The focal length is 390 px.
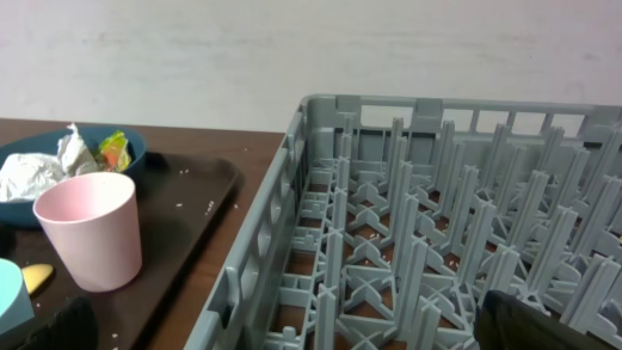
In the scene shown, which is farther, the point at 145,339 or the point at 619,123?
the point at 619,123

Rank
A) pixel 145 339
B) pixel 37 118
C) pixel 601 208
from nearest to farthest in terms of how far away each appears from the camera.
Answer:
pixel 145 339, pixel 601 208, pixel 37 118

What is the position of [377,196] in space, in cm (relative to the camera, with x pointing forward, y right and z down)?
(43.3, 7.2, 2.4)

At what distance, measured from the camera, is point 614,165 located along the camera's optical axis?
1.514 ft

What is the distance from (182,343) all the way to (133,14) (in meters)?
0.503

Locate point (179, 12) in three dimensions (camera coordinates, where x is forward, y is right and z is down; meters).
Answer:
(0.563, -0.195, -0.240)

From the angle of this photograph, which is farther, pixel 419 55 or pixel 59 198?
pixel 419 55

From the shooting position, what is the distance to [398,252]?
325 millimetres

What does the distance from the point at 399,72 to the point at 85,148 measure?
429 millimetres

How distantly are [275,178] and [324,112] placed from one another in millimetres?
208

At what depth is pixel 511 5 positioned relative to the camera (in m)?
0.518

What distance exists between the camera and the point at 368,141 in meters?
0.503

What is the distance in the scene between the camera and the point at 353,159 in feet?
1.663

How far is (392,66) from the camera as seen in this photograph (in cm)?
56.7

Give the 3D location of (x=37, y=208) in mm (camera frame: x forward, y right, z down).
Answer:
(281, -212, 26)

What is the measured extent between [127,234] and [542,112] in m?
0.453

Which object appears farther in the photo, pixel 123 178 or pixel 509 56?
pixel 509 56

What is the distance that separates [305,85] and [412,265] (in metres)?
0.398

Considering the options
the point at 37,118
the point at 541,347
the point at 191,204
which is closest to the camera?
the point at 541,347

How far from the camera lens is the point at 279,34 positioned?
56.3 cm

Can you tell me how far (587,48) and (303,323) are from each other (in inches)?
20.24

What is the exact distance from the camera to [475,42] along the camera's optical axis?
1.777 ft

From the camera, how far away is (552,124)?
0.489m
